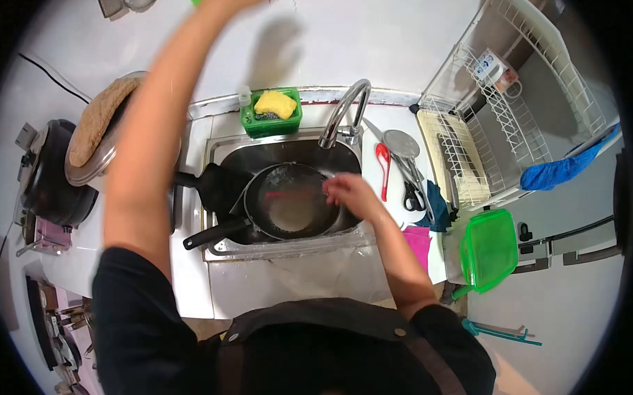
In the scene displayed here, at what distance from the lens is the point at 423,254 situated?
0.491 m

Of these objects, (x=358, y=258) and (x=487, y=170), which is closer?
(x=358, y=258)

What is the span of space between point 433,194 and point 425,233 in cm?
11.1

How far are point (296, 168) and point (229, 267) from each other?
1.501 feet

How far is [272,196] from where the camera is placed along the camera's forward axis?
70.2 cm

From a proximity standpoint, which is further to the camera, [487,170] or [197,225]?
[487,170]

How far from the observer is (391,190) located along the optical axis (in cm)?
53.7

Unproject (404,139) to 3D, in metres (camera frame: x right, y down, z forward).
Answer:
(0.257, -0.169, 0.565)

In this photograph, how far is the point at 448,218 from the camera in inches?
21.27

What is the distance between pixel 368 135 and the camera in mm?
593

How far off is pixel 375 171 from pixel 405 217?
14.7 centimetres

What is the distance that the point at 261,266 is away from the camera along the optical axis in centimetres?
45.9

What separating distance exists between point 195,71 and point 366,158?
49.8cm

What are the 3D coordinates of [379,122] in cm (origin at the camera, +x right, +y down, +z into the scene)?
(34.8, -41.0, 107.4)

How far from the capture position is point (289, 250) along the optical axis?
1.585 feet

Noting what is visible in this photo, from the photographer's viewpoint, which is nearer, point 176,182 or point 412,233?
point 176,182

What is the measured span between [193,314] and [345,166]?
23.65 inches

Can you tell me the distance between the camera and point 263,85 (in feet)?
1.694

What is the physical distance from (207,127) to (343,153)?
1.393 feet

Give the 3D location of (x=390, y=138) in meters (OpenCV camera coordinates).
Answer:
(0.211, -0.170, 0.564)

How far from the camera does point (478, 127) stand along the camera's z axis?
564 mm
